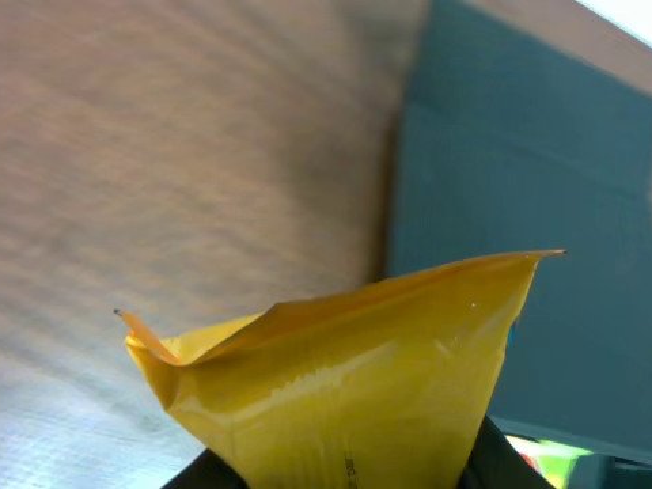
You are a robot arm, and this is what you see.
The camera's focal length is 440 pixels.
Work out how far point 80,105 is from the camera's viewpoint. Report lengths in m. 0.228
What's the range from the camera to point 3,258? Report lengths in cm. 21.5
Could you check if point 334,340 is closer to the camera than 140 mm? Yes
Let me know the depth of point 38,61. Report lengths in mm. 225
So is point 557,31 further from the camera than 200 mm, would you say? Yes
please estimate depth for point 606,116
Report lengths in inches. 11.9
